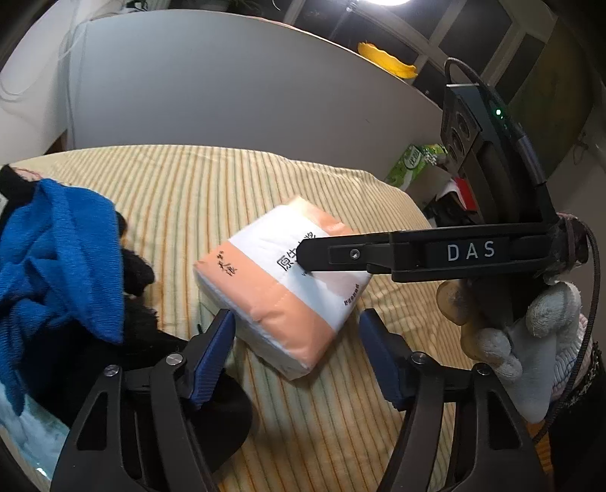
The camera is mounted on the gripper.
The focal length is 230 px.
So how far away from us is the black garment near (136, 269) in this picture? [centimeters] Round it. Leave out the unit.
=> 12
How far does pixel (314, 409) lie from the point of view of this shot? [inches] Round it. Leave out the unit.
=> 5
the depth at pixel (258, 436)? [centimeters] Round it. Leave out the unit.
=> 11
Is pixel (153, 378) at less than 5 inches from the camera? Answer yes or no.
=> Yes.
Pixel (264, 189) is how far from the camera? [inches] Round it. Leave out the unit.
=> 10
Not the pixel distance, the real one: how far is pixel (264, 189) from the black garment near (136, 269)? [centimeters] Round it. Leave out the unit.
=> 16
